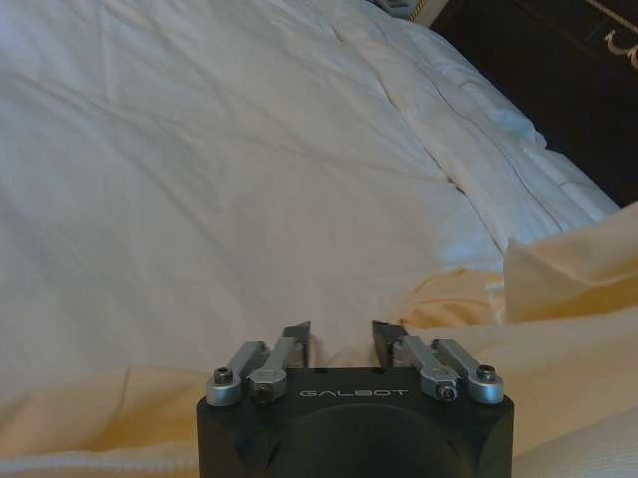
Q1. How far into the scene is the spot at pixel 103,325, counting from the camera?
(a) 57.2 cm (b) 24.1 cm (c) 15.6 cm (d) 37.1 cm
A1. (b)

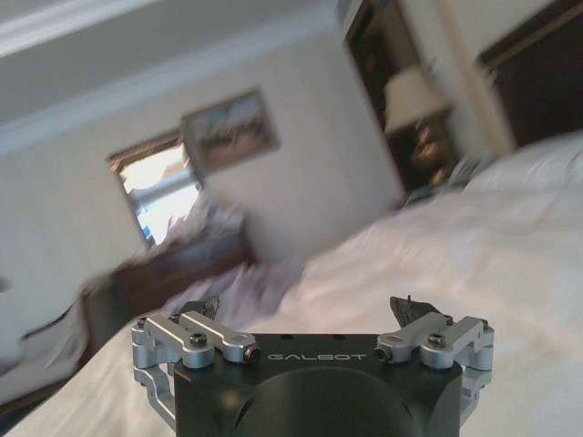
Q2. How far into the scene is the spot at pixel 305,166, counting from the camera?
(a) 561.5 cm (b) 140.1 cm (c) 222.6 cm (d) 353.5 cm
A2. (d)

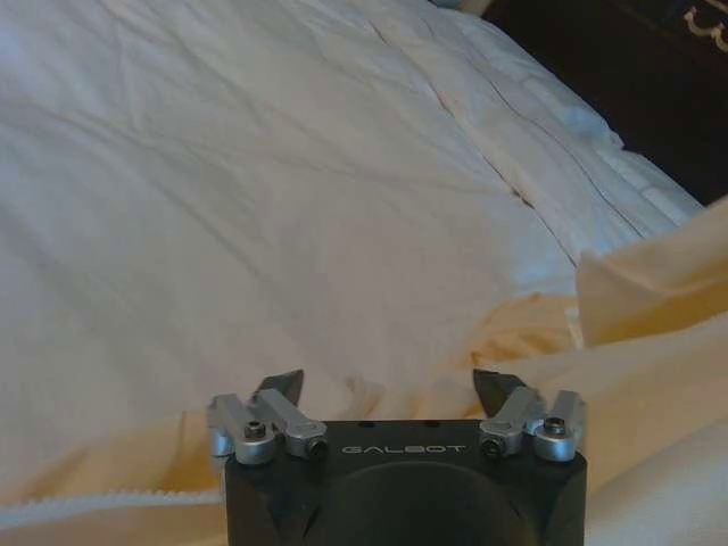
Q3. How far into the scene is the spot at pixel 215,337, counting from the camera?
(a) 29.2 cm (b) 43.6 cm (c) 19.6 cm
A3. (a)

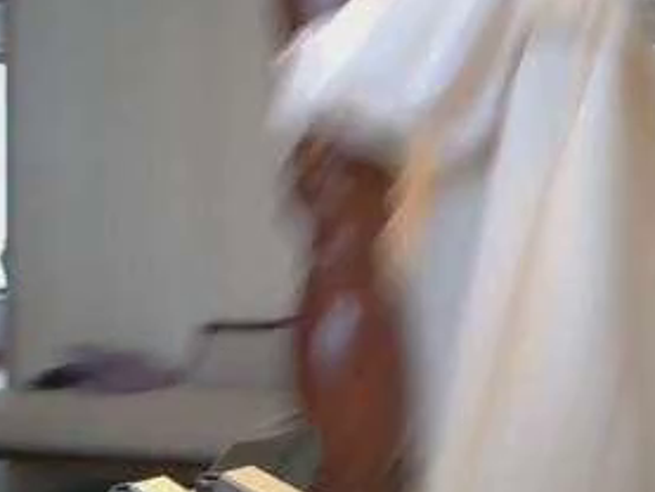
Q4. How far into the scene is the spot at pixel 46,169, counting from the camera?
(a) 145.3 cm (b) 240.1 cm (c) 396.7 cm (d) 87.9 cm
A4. (c)

